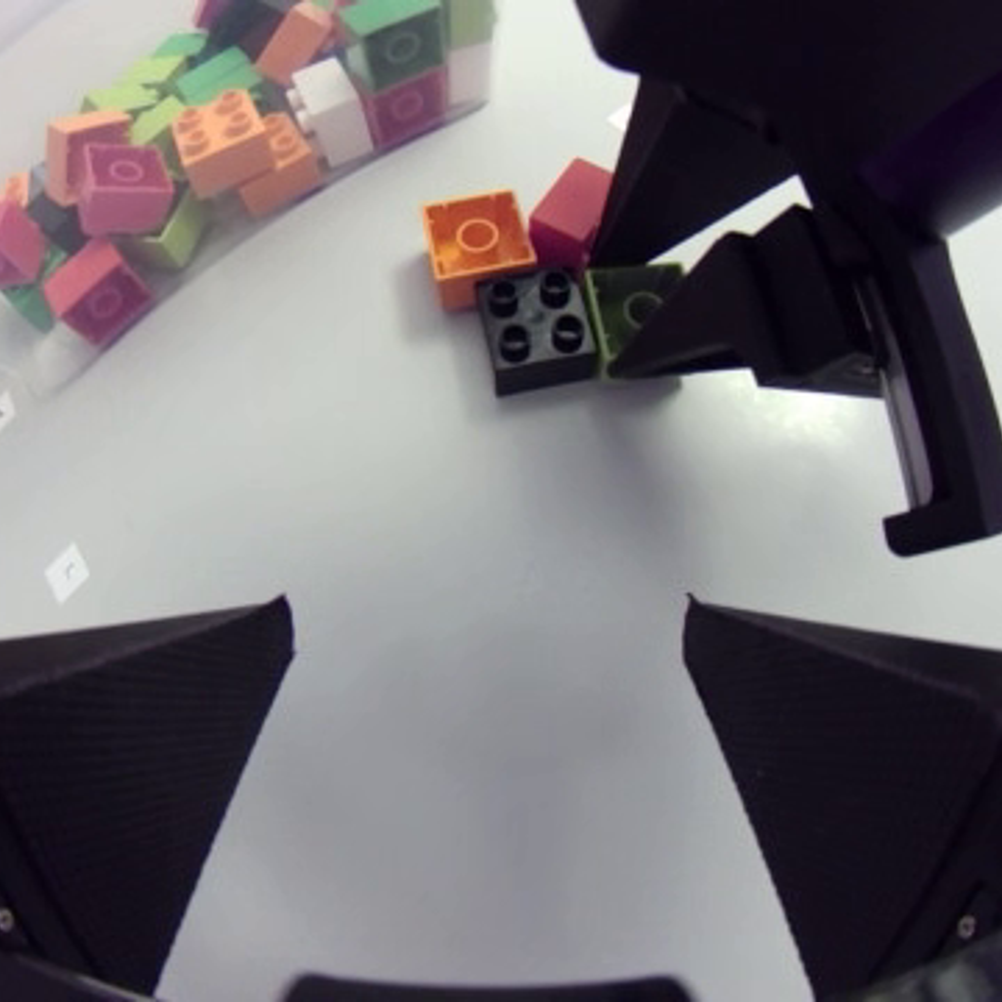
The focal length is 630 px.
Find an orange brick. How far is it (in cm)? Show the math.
Pixel: (477, 240)
Endpoints: (432, 260), (528, 241)
Size in pixels = √((528 − 432)² + (260 − 241)²) = 98 px
Real size ≈ 3.2 cm
Distance = focal length × real size ÷ size in pixels = 630 × 3.2 ÷ 98 = 20.6 cm
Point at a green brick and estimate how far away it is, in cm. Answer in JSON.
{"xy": [391, 26], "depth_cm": 17.1}
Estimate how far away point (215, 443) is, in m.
0.199
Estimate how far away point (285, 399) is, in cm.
20.2
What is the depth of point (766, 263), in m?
0.106
